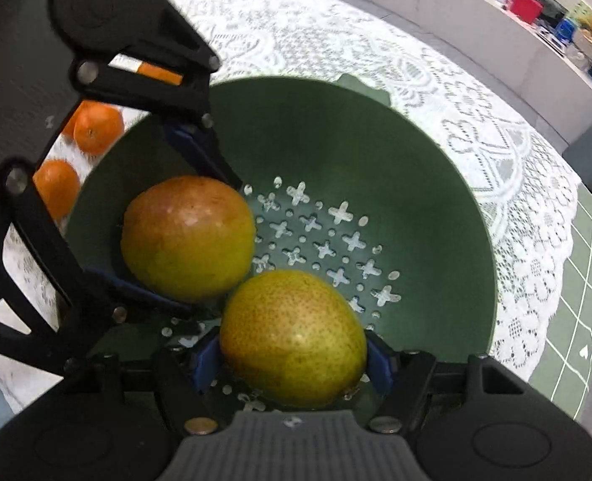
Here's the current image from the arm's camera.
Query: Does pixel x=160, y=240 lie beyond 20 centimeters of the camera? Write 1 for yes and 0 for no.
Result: 0
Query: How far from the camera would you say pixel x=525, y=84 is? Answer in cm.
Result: About 94.8 centimeters.
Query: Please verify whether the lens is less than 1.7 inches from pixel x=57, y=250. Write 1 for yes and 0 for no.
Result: 0
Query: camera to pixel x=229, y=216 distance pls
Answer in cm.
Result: Somewhere near 13.9 centimeters.
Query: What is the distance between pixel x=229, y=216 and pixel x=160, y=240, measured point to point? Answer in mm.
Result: Approximately 32 millimeters.
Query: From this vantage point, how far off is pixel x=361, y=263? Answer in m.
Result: Close to 0.205 meters.
